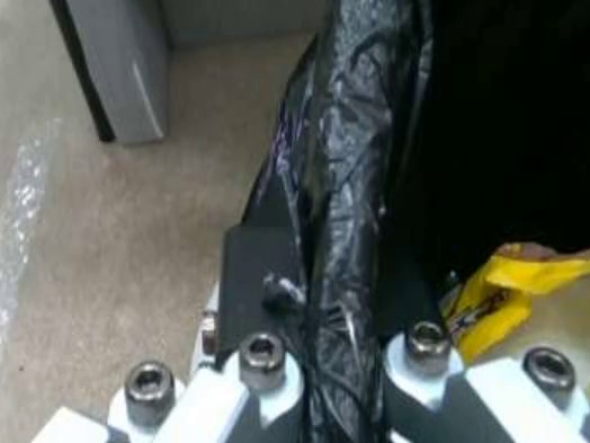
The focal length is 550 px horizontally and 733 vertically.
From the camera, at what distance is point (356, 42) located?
0.124m

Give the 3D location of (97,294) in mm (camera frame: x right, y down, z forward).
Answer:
(-185, 52, 498)

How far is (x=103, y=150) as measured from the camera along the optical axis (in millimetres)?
583

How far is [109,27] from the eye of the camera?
0.474 metres

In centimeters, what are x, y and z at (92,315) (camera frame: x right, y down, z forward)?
(-18.7, 6.5, 49.0)

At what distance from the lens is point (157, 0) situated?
60.0cm

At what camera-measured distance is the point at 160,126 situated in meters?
0.568

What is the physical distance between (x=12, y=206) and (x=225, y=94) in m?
0.248

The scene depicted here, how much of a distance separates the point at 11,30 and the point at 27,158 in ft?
0.630

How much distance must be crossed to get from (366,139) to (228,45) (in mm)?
564

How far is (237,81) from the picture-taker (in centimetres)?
62.5

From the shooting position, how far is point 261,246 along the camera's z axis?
4.64 inches

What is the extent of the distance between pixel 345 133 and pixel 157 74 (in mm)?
490

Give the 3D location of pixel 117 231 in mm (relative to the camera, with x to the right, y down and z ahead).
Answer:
(-177, 8, 532)

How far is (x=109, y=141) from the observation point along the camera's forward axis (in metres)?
0.579

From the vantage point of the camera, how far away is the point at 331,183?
0.379ft

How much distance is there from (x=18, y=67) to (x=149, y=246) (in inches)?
11.58

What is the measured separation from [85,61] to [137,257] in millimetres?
148
